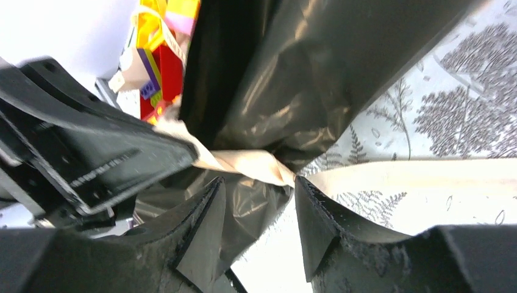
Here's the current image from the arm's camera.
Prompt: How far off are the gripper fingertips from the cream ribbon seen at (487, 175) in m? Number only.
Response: 0.154

